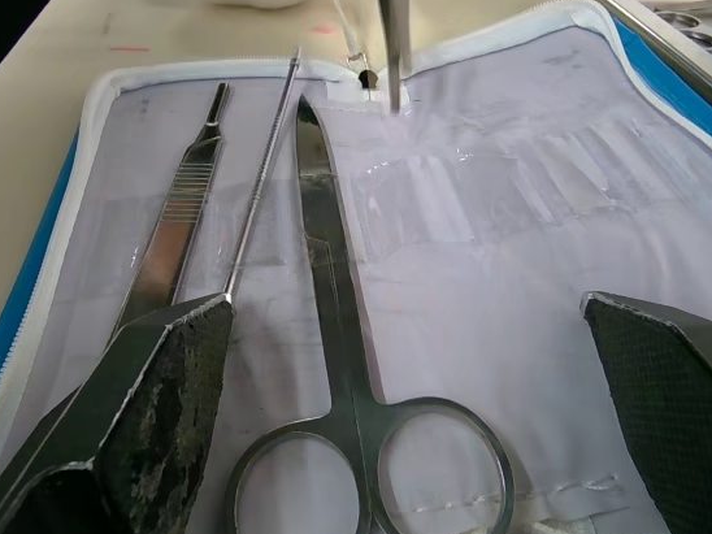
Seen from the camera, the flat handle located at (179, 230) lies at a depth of 11.8 centimeters.
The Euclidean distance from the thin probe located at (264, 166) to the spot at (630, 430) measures 10.0 centimeters.
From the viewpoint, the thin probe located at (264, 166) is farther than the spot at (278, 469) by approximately 5.3 centimeters.
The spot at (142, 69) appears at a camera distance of 16.3 centimeters.
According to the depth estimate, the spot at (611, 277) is 10.5 centimeters from the camera.
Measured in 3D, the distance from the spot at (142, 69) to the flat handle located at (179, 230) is 7.6 centimeters.
